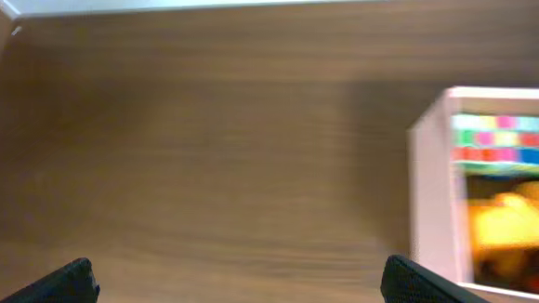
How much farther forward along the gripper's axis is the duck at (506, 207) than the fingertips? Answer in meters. 0.171 meters or so.
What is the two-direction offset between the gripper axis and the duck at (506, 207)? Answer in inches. You'd move 10.0 inches right and 3.6 inches down.
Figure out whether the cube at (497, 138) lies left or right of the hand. Right, that's it.
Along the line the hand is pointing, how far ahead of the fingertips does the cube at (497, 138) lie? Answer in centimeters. Estimated 22.7 centimeters.
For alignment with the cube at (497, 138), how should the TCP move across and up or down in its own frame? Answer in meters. It's 0.270 meters right and 0.040 meters down in the gripper's frame.
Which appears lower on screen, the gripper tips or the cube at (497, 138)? In the picture, the gripper tips appear lower than the cube at (497, 138).
